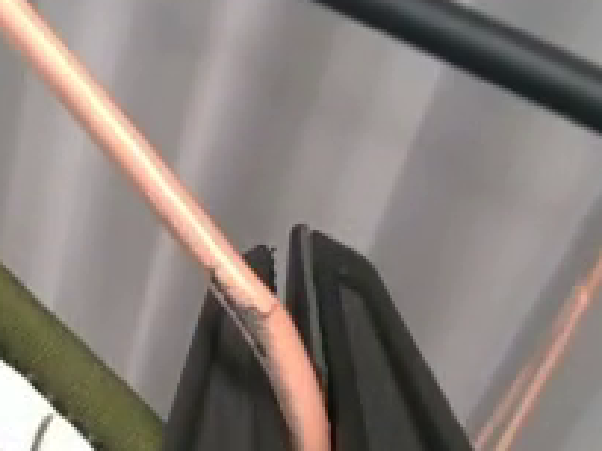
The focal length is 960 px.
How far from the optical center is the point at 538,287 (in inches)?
43.25

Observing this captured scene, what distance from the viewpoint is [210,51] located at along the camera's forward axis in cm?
113.4

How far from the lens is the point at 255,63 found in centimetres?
111.1

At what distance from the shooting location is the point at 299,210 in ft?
3.858

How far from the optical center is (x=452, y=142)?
1.069 meters

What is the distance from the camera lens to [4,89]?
1.279m

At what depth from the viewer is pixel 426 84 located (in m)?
1.043

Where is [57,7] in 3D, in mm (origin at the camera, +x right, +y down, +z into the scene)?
(-297, -265, 1165)

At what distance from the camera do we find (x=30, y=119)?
1.284 m

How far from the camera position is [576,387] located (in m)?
1.136
